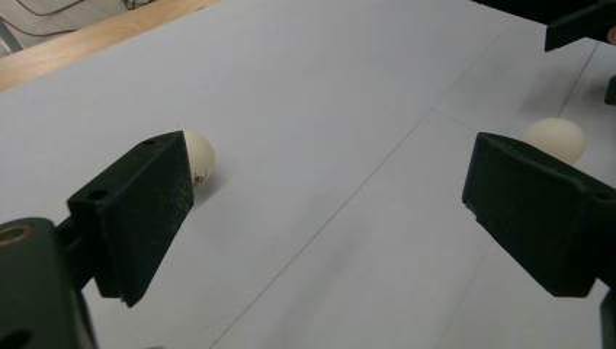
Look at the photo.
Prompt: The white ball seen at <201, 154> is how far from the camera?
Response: 8.1 in

